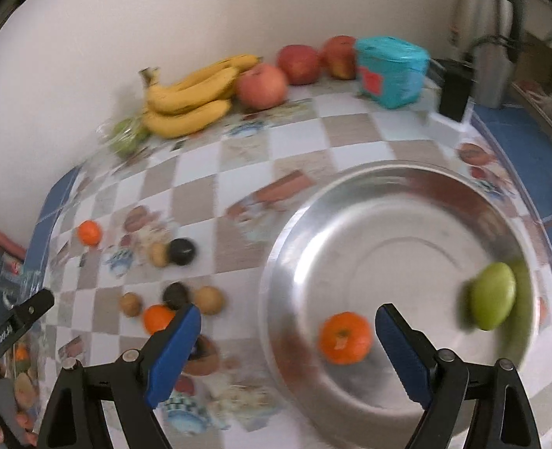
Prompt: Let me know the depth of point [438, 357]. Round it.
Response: 6 cm

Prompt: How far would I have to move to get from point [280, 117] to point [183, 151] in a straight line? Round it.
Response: 15 cm

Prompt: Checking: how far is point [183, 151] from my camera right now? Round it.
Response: 33 cm

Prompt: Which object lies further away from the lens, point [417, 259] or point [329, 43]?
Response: point [329, 43]

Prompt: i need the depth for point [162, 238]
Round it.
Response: 26 cm

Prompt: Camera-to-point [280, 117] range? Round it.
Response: 31 cm

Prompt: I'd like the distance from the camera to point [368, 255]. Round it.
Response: 19 cm

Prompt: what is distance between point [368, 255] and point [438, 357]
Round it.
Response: 13 cm

